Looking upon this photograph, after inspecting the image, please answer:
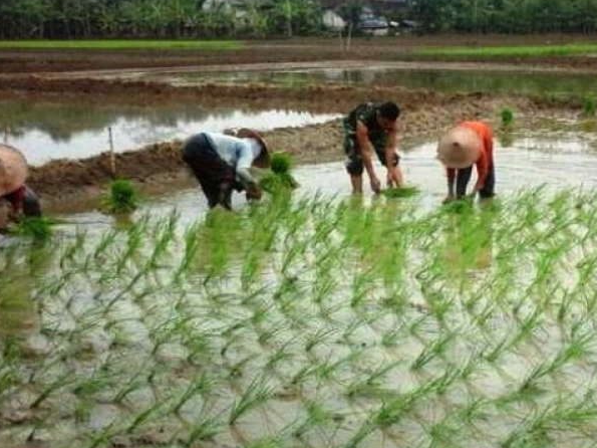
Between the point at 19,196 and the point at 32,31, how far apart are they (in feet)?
135

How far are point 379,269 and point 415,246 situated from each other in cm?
75

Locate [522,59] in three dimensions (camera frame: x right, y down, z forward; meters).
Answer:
(6.88, -5.05, 26.29)

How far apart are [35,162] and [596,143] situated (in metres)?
7.18

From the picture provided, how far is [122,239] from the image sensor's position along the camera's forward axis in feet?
21.3

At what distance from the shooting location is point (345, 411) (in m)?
3.35

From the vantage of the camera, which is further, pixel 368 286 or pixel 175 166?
pixel 175 166

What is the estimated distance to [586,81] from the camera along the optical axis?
19929 mm

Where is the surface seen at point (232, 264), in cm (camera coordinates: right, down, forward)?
(-43, 26, 556)

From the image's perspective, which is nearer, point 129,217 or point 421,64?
point 129,217

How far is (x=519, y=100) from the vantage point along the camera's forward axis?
1574 cm

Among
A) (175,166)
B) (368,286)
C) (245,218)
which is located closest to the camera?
(368,286)

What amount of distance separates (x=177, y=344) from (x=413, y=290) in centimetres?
148

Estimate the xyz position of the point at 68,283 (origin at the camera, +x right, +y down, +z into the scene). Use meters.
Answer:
(-1.40, 0.36, 5.25)

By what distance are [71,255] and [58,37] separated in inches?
1644

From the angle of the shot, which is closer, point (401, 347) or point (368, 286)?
point (401, 347)

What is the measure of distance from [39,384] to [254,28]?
4039 cm

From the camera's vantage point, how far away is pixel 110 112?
16.1 m

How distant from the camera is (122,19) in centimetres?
4377

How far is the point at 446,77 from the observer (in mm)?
22318

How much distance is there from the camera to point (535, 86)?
19144 millimetres

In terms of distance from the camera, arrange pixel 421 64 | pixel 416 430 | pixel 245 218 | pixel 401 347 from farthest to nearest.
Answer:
pixel 421 64, pixel 245 218, pixel 401 347, pixel 416 430

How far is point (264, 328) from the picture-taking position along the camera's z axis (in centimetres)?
433
